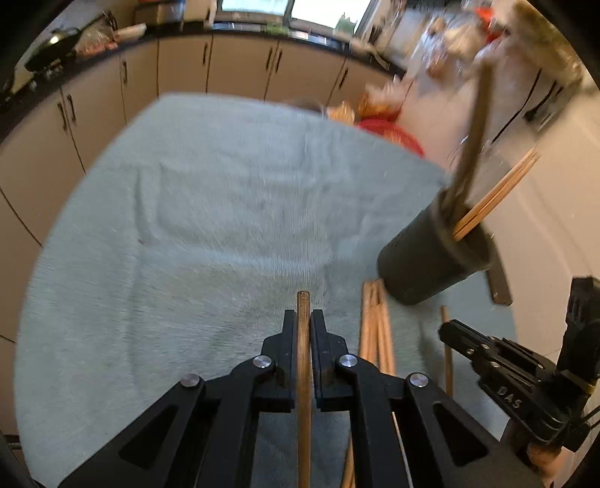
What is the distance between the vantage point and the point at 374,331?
0.621 ft

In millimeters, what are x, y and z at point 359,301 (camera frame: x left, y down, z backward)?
(-54, 40, -204)

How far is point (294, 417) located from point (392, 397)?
0.363ft

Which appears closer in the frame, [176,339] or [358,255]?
[176,339]

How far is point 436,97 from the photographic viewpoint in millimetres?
661

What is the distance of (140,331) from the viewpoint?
0.135 meters

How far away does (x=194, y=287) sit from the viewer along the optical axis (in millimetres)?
166

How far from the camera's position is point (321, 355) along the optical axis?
8.3 cm

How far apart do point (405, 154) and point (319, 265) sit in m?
0.357

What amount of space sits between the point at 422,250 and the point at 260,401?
6.47 inches

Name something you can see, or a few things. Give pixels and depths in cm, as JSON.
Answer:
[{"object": "dark utensil holder", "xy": [424, 263], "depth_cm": 17.1}, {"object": "wooden stick", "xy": [303, 300], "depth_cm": 12.9}, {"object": "pale blue cloth", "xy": [188, 225], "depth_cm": 19.0}]

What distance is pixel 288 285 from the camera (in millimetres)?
191

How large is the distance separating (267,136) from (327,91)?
1096 millimetres

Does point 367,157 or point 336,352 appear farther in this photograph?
point 367,157

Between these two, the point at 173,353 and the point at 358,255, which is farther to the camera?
the point at 358,255

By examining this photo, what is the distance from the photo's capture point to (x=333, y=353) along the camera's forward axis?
3.34 inches

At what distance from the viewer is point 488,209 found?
6.38 inches

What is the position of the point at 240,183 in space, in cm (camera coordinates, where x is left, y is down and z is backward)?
(6.4, -8.0, -23.2)
